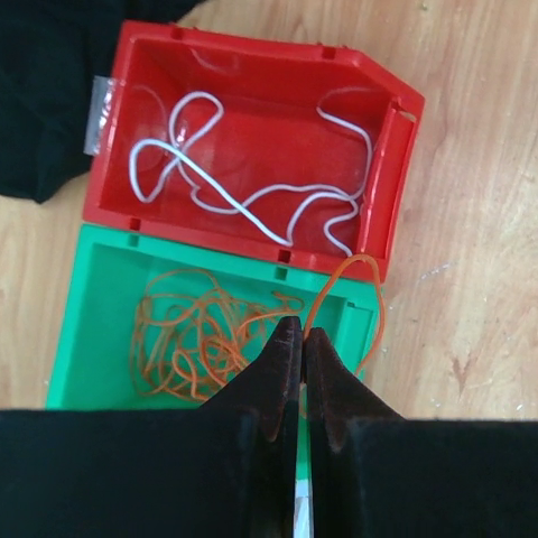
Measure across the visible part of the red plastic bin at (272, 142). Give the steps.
Physical size ≈ 17.9 cm
Edge pixels: (110, 112), (405, 176)
Size in the image = √((405 − 110)² + (176 − 112)²) = 302 px
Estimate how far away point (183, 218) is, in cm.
35.0
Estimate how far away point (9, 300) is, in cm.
37.6
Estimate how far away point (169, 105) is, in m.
0.331
